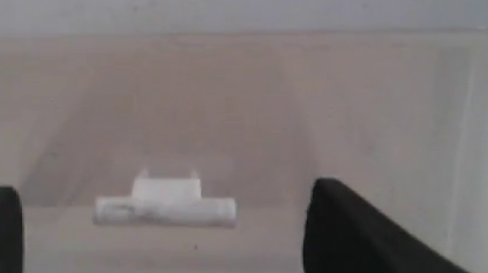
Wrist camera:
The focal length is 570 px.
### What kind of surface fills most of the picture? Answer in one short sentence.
It is a smooth, pale pinkish-grey panel.

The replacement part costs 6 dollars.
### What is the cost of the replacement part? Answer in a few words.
6 dollars

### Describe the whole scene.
A blurry close-up shows a pale, pinkish-grey panel with a white, handle-like piece towards the lower left. Dark shapes, probably the gripper's fingers, reach in at the lower left and lower right edges.

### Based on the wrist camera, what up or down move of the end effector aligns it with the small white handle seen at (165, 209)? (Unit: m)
0.002 metres up

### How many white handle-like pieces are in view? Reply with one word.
One

